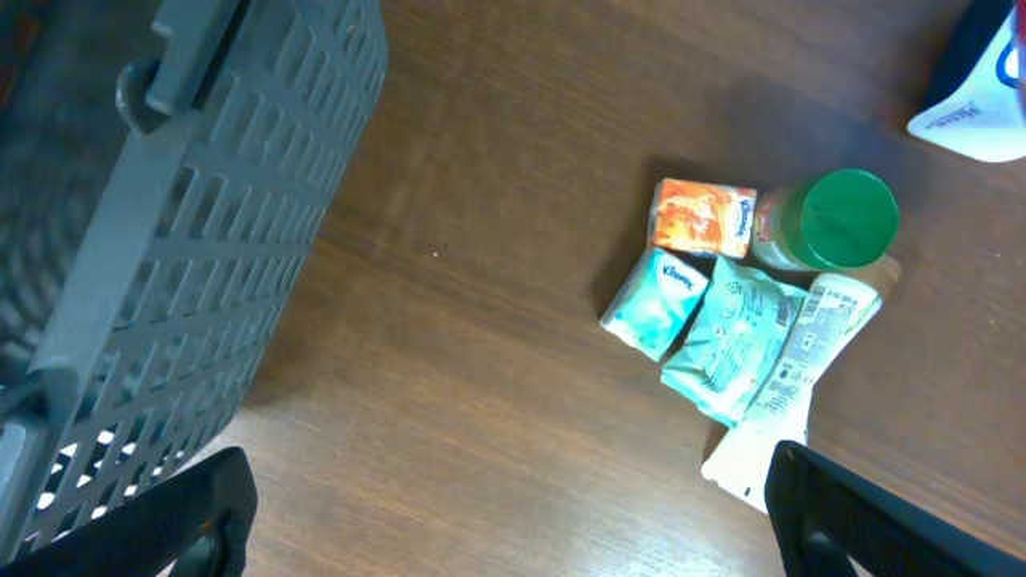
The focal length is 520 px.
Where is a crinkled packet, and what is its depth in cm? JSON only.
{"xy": [717, 371], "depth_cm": 38.2}
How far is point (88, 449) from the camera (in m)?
0.202
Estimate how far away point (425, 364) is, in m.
0.420
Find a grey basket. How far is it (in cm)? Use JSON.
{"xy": [145, 350], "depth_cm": 20.9}
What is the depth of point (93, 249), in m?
0.168
